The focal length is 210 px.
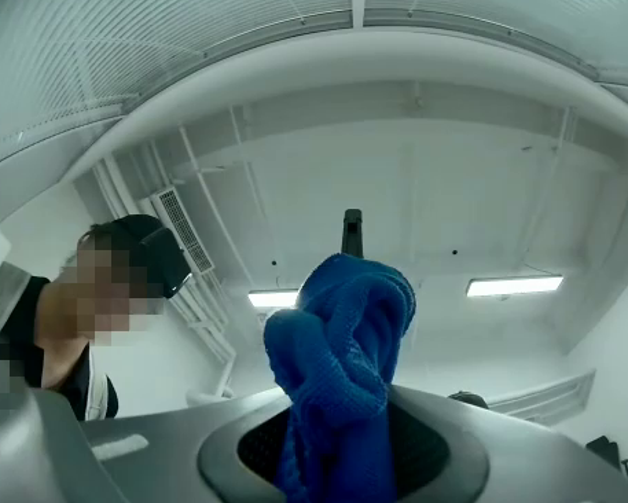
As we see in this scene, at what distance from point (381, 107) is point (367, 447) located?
1.907m

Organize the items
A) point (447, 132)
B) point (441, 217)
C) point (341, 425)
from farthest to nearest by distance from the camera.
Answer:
point (441, 217) → point (447, 132) → point (341, 425)

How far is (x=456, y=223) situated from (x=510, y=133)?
0.976 m

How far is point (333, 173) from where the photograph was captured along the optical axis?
1.752 meters

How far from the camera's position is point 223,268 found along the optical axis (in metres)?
2.341

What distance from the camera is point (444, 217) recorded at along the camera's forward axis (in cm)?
174.3

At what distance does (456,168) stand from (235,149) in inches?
75.29

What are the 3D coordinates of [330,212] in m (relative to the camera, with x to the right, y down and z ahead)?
(0.147, -0.364, 1.919)

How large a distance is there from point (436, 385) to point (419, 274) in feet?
4.442

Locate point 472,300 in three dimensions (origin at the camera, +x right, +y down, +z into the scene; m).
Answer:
(1.992, 0.574, 2.097)

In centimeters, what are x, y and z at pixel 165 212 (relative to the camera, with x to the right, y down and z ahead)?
(-119.1, -33.8, 154.8)

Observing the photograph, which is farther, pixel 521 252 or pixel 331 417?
pixel 521 252

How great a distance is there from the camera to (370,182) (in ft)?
5.680

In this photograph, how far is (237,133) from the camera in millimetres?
1696

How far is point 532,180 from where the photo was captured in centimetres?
131.5

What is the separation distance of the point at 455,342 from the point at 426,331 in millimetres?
424

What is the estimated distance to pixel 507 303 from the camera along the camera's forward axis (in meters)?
1.995

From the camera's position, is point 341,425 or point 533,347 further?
point 533,347

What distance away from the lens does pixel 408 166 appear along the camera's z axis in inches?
63.17

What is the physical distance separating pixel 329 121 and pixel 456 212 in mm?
1397

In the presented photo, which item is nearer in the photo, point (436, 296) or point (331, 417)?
point (331, 417)

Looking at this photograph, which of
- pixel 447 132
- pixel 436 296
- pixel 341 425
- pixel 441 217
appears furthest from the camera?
pixel 436 296

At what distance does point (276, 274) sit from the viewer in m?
2.349
